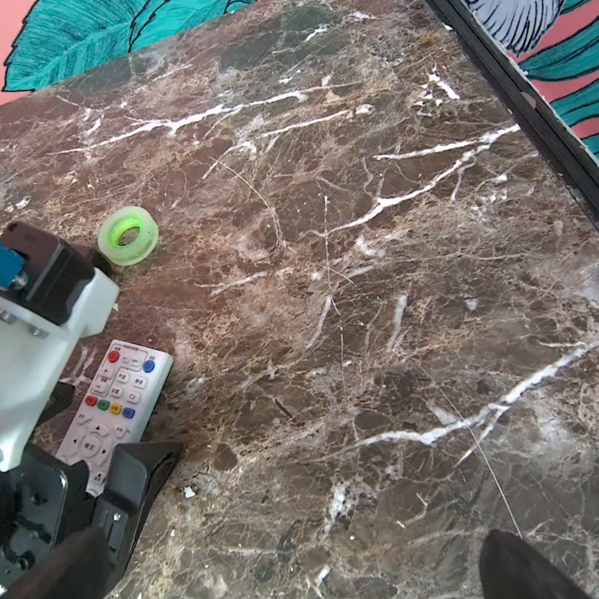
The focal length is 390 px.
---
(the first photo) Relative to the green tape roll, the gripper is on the right.
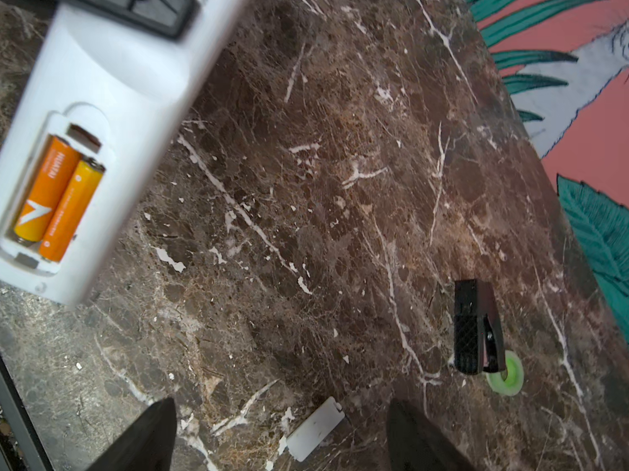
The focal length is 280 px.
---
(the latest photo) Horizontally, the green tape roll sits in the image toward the right.
